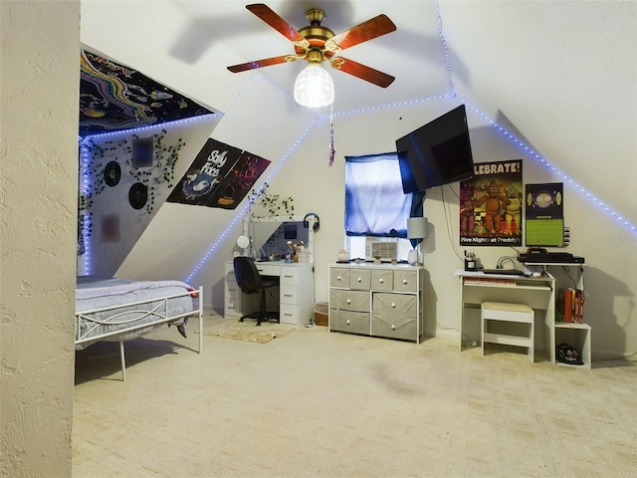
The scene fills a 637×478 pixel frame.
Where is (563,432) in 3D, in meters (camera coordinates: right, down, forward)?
(1.45, 1.15, 2.13)

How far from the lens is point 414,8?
246cm

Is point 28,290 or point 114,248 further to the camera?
point 114,248

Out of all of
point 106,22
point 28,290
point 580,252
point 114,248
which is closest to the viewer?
point 28,290

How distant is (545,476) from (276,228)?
4.06 m

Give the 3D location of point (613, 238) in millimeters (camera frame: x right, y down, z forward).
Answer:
(2855, -5, 3477)

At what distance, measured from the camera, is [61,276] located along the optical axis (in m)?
0.77

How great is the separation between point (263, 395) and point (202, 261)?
3455mm

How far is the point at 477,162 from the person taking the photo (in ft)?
13.1

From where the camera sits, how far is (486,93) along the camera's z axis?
10.7ft

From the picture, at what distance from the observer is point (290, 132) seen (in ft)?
15.6

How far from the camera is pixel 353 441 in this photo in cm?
202

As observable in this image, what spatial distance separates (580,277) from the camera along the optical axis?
3.33 metres

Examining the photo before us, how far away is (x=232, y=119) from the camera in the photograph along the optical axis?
12.5ft

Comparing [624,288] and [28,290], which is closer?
[28,290]

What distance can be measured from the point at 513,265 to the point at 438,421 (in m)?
2.26

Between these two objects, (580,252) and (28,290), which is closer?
(28,290)

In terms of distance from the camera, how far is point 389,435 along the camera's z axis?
2084 millimetres

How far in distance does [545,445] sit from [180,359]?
113 inches

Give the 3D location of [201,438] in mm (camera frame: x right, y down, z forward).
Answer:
(-662, 1129, 2033)

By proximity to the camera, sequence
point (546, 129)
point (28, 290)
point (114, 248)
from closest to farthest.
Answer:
point (28, 290) < point (546, 129) < point (114, 248)

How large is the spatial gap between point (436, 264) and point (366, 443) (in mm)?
2614

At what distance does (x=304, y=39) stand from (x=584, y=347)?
11.4 feet
